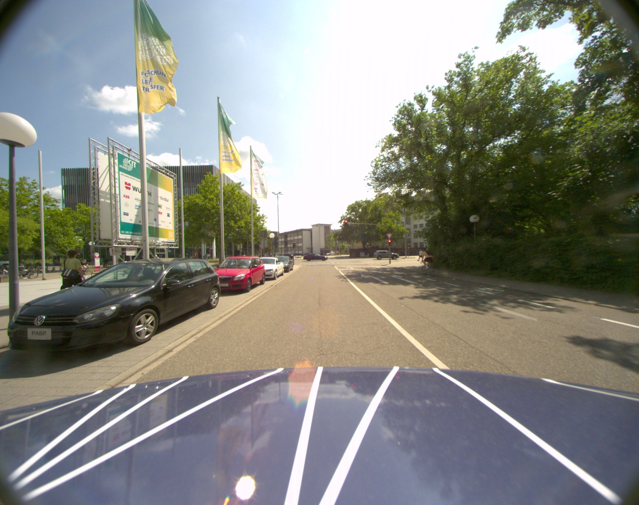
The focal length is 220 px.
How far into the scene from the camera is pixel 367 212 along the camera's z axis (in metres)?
60.8

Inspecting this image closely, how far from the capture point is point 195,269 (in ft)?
20.2

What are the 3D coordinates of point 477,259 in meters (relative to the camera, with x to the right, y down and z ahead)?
(9.67, 0.29, 13.83)

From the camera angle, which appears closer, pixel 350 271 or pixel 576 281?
pixel 576 281

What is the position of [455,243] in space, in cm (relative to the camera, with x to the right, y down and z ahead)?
(1099, -91, 1825)

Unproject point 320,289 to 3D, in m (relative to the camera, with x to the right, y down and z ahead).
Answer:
(-0.02, 1.61, 10.42)

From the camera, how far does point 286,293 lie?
9944mm

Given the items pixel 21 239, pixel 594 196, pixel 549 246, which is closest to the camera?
pixel 594 196

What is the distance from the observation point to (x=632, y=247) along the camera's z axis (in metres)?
7.06

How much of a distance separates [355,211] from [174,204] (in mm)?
55466

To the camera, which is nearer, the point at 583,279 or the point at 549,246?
the point at 583,279

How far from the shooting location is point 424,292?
9207 mm

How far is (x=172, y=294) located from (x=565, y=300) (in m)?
11.2

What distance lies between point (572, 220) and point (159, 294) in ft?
47.7

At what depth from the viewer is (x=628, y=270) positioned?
7.18 m

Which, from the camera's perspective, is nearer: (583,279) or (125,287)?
(125,287)

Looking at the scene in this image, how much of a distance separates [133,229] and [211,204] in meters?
21.1

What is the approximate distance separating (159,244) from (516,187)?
19.9m

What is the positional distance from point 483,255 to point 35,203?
5290 centimetres

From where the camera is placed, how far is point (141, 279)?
5.45 meters

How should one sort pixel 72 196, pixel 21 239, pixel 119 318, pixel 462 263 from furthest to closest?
1. pixel 72 196
2. pixel 21 239
3. pixel 462 263
4. pixel 119 318

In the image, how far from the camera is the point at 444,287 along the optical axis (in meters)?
10.5

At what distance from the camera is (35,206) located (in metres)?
31.5
